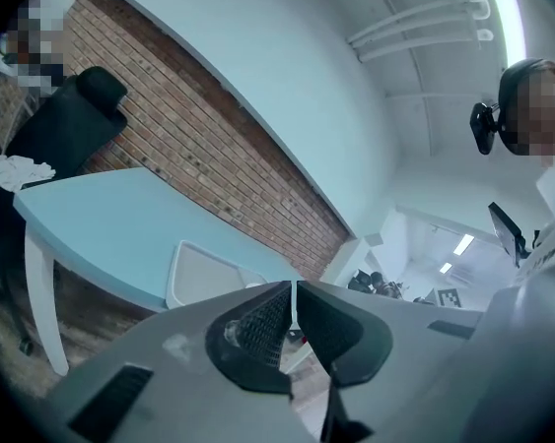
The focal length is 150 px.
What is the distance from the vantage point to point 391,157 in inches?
66.20

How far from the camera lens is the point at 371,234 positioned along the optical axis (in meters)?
1.70

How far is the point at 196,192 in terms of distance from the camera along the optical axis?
906 mm

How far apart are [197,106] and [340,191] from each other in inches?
53.57

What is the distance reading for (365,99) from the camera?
1121 millimetres

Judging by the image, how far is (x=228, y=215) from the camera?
1.06 m

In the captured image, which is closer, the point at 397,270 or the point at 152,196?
the point at 152,196

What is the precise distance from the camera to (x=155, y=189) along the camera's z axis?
0.59m

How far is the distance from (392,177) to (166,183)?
2.72 metres

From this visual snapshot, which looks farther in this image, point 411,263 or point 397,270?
point 411,263

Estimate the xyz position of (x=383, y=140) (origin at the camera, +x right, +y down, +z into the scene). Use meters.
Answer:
(1.365, -1.039, 1.479)

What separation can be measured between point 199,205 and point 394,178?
2.55 m

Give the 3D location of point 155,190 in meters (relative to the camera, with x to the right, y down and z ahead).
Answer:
(-0.570, -0.133, 0.584)

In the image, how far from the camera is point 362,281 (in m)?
2.00

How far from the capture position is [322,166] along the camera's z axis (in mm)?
1161

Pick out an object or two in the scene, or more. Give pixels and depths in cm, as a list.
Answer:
- tray (205, 272): 35.9 cm

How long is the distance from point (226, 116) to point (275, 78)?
0.41m

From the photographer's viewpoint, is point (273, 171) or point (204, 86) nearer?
point (204, 86)
